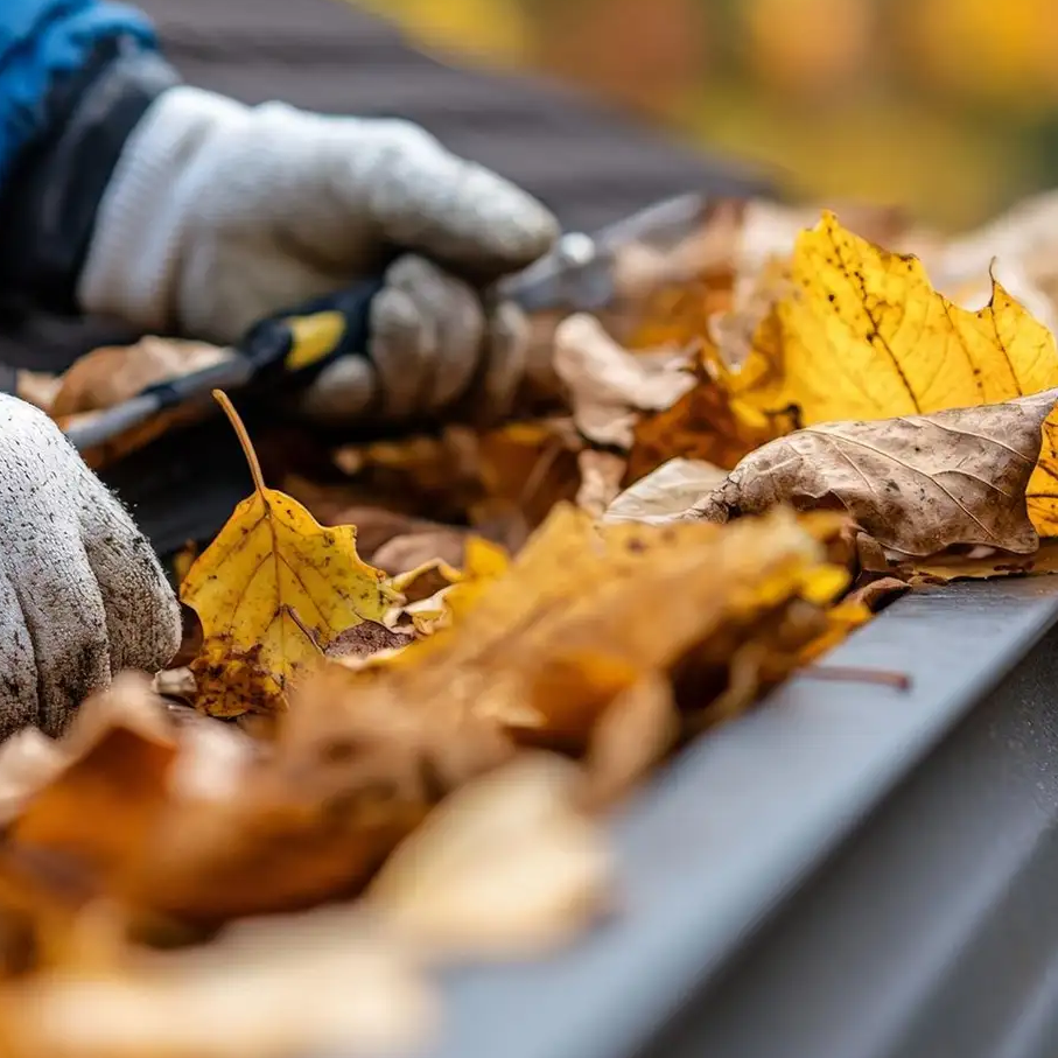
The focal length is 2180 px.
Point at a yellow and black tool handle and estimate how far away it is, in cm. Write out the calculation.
Location: (252, 362)
Endpoints: (70, 441), (380, 285)
Apparent size = √((380 − 70)² + (441 − 285)²) = 347 px
True size ≈ 9.9 cm
Depth = focal length × true size ÷ apparent size = 2180 × 9.9 ÷ 347 = 62.2 cm
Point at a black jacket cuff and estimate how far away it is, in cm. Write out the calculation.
Location: (74, 172)
Endpoints: (18, 293), (132, 41)
Apparent size = √((132 − 18)² + (293 − 41)²) = 277 px
True size ≈ 8.8 cm
Depth = focal length × true size ÷ apparent size = 2180 × 8.8 ÷ 277 = 69.3 cm
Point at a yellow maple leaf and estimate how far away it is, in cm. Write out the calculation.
Location: (273, 596)
Endpoints: (236, 715), (299, 503)
Apparent size = √((299 − 236)² + (715 − 503)²) = 221 px
True size ≈ 5.1 cm
Depth = focal length × true size ÷ apparent size = 2180 × 5.1 ÷ 221 = 50.3 cm
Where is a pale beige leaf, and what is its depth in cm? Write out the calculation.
Location: (233, 1003)
Endpoints: (9, 1024), (426, 989)
Apparent size = √((426 − 9)² + (1024 − 989)²) = 418 px
True size ≈ 6.3 cm
Depth = focal length × true size ÷ apparent size = 2180 × 6.3 ÷ 418 = 32.9 cm
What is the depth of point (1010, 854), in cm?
41.0
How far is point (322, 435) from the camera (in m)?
0.67
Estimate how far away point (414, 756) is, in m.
0.37
